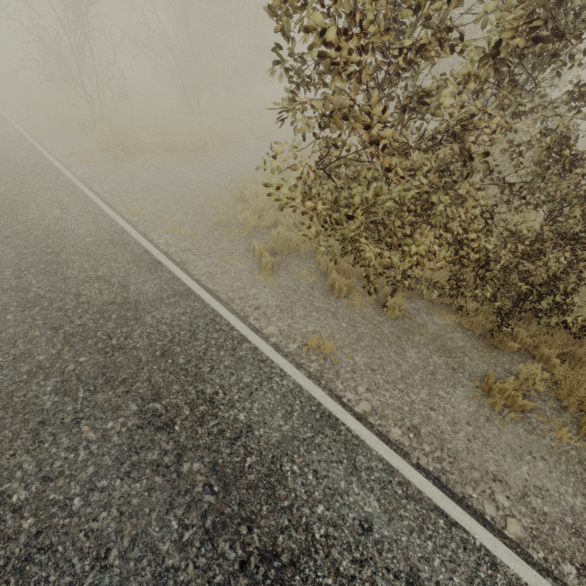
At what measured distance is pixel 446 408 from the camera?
4.35 metres

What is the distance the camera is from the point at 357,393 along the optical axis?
14.4 feet

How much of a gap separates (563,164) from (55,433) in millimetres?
6297

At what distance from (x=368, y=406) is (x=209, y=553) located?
8.28 ft

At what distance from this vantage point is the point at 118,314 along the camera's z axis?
4914 millimetres

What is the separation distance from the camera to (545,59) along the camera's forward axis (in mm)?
2951

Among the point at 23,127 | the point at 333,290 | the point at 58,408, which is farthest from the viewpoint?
the point at 23,127

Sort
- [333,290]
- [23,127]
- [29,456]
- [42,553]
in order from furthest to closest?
[23,127], [333,290], [29,456], [42,553]

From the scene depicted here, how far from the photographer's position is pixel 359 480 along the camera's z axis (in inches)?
131

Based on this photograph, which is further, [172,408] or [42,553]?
[172,408]

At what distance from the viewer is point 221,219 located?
8.05 m

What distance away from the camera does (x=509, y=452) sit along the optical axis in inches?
154

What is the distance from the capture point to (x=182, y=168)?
11859mm

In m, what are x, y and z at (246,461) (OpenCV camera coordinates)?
(-0.53, 1.92, 3.34)

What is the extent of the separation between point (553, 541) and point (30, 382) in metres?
6.47

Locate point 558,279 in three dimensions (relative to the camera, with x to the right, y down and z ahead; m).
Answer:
(4.17, -0.21, 4.59)

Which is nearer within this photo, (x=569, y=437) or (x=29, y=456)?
(x=29, y=456)

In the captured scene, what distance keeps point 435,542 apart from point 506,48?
14.9ft

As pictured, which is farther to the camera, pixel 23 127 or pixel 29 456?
pixel 23 127

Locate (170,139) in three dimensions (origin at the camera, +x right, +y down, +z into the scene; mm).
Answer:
(-5524, -6931, 13242)

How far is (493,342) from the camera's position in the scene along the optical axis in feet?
18.1

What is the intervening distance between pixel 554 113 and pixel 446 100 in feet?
10.4

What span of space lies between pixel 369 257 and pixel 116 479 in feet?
12.0
